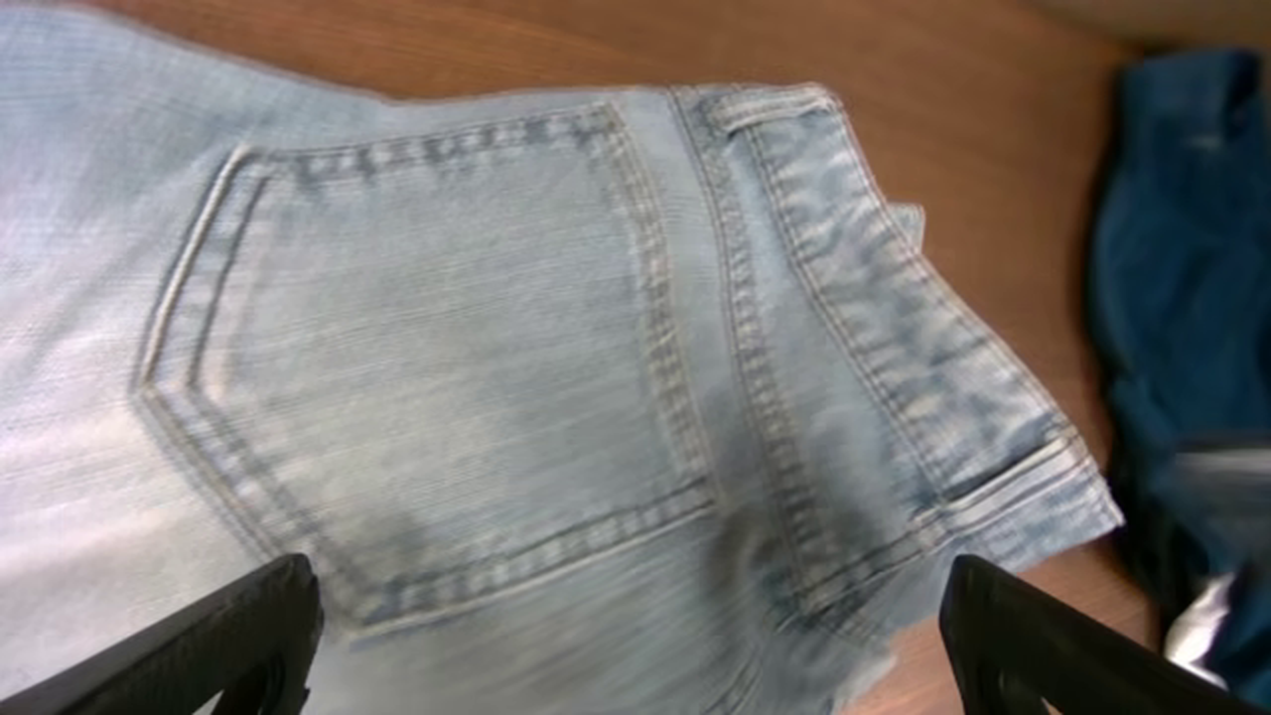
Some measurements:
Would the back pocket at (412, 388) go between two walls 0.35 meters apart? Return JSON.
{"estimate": true}
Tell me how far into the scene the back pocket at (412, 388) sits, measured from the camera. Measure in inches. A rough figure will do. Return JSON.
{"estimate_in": 8}
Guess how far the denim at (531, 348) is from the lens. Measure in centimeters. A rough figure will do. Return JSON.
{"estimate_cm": 22}
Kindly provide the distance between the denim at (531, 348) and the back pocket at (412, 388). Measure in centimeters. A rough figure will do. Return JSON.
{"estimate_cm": 4}
